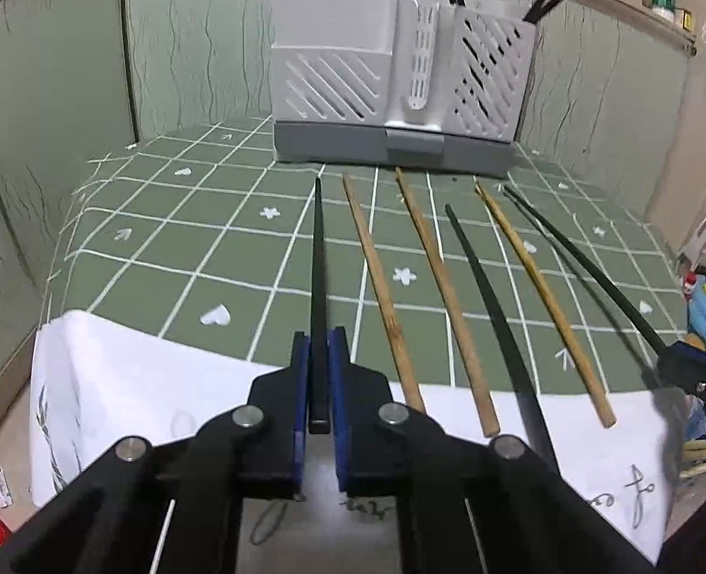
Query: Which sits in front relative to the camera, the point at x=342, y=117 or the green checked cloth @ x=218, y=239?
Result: green checked cloth @ x=218, y=239
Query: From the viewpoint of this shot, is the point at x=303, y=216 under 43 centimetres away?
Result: yes
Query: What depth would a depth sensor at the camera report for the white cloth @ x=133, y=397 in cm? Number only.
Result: 13.9
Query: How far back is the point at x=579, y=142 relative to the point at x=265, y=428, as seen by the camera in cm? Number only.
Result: 57.7
